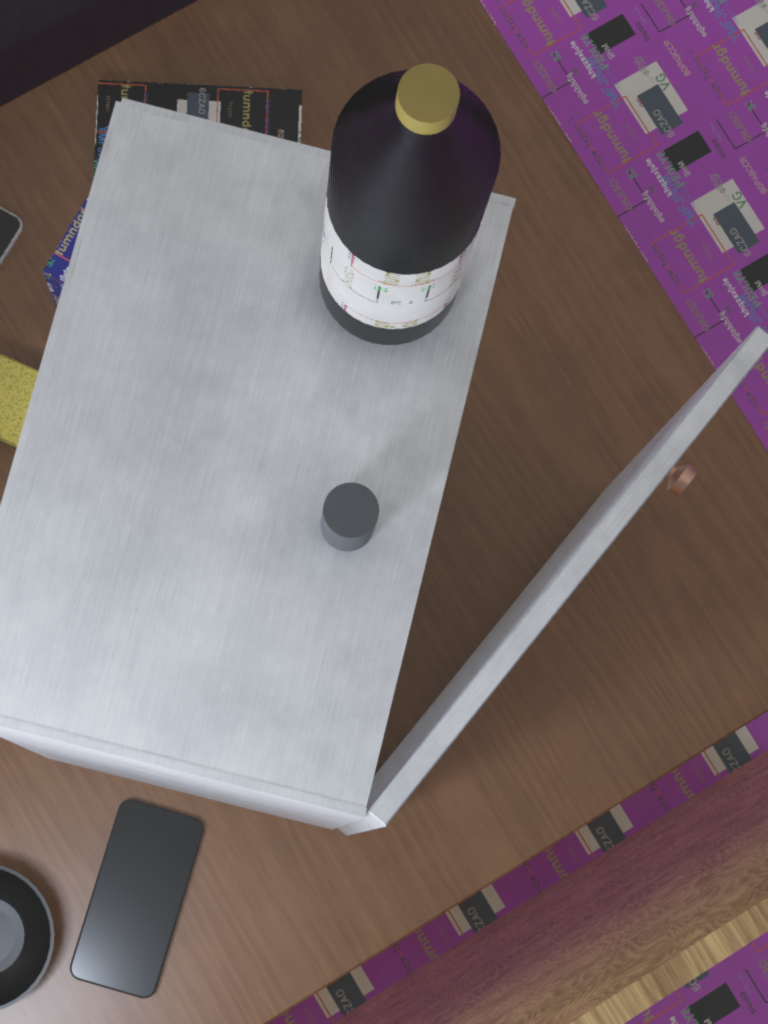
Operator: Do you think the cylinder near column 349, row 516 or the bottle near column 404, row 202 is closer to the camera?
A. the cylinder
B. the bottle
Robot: B
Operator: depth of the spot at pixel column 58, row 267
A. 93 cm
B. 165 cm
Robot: B
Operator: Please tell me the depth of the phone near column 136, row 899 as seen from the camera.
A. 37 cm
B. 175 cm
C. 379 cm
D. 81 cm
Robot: B
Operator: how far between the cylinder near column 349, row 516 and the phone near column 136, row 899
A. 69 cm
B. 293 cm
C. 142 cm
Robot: A
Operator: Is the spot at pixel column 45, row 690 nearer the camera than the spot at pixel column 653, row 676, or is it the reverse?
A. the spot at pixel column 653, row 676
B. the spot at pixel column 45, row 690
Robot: B
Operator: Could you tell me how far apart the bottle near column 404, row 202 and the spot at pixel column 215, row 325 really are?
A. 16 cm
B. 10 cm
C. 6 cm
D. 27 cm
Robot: D
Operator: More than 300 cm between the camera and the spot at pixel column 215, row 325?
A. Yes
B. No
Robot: B
